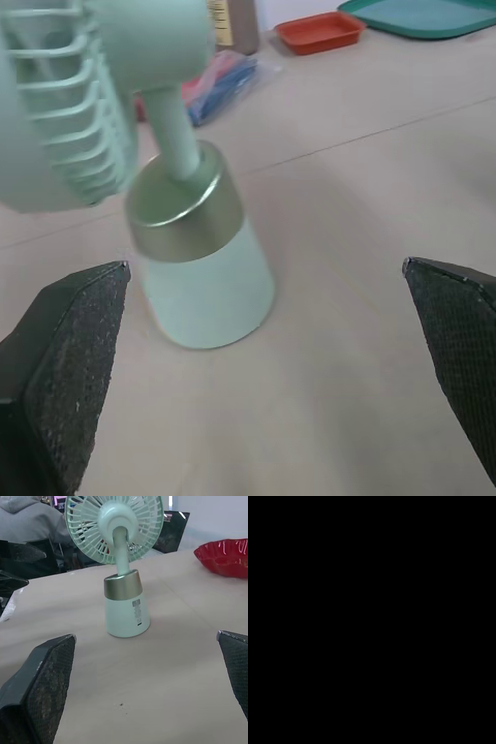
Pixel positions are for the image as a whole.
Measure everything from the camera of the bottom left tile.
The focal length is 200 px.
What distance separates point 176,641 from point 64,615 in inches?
9.44

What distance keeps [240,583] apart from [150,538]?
276mm

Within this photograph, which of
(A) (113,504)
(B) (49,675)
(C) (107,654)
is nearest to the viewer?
(B) (49,675)

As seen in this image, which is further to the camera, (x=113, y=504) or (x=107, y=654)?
(x=107, y=654)

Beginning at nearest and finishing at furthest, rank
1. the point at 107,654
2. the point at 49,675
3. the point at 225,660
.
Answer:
the point at 49,675 → the point at 225,660 → the point at 107,654

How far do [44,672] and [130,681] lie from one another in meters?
0.208

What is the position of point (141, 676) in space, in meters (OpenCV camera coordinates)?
(0.023, 0.075, 0.266)

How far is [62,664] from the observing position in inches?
3.26

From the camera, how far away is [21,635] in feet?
1.266

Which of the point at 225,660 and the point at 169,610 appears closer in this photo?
the point at 225,660

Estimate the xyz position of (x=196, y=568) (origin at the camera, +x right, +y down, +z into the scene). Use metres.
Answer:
(0.201, -0.142, 0.554)

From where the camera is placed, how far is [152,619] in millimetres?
375

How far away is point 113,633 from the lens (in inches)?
13.64

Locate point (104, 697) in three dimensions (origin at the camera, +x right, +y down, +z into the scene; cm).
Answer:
(-2.4, 9.4, 24.6)

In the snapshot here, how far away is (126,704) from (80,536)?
0.776 feet

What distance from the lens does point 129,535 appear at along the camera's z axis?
0.915 feet

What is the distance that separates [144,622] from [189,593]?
6.31 inches

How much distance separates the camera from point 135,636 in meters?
0.339

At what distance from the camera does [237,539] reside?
1.915 ft

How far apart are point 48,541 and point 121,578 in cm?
102.0

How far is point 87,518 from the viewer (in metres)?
0.280

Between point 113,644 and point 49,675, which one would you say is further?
point 113,644

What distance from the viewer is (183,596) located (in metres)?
0.433
